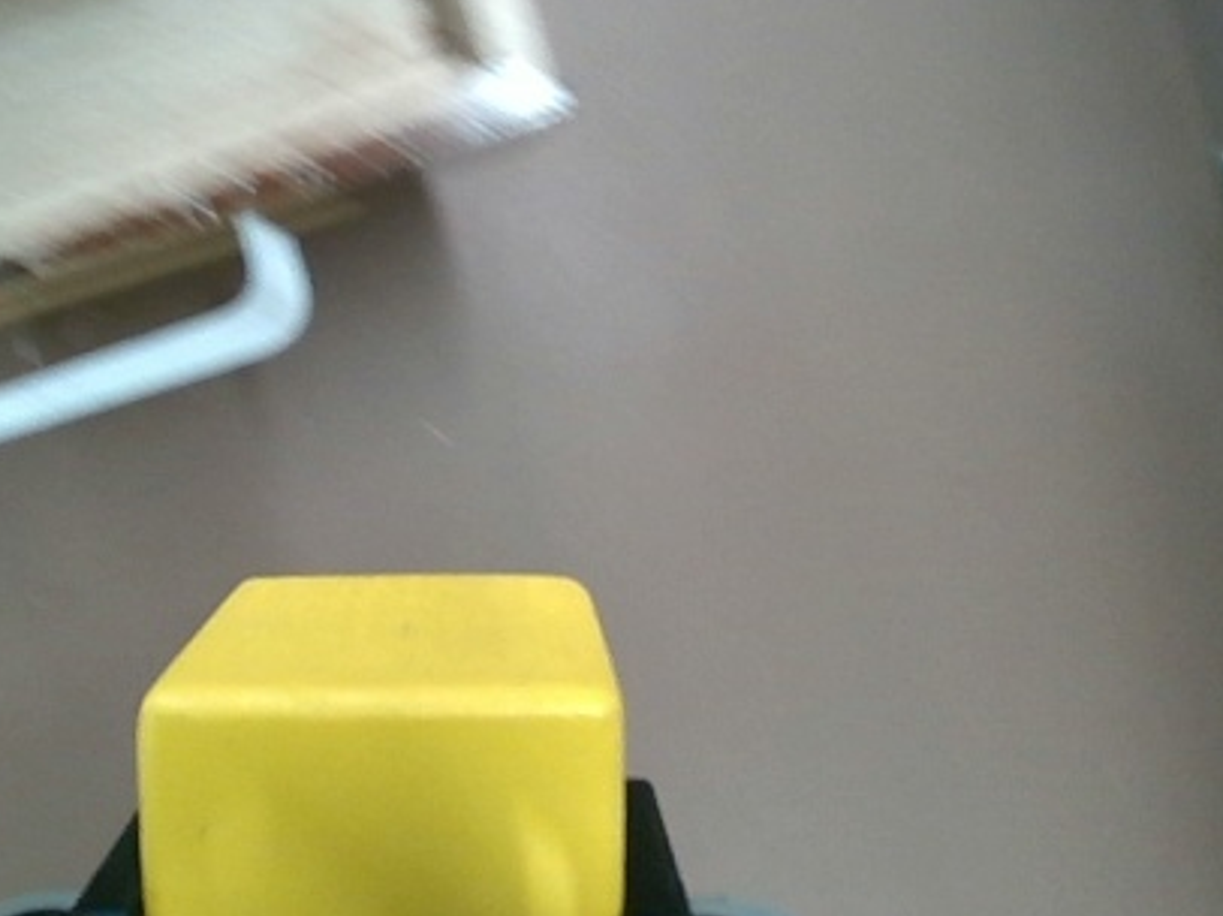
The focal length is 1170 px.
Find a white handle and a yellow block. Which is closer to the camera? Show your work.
White handle: pixel (263, 320), depth ≈ 32.7 cm
Yellow block: pixel (384, 757), depth ≈ 12.3 cm
Comparison: 12.3 < 32.7
Closer: yellow block
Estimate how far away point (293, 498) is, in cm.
47.9
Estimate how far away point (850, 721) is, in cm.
50.8
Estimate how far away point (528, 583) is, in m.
0.174
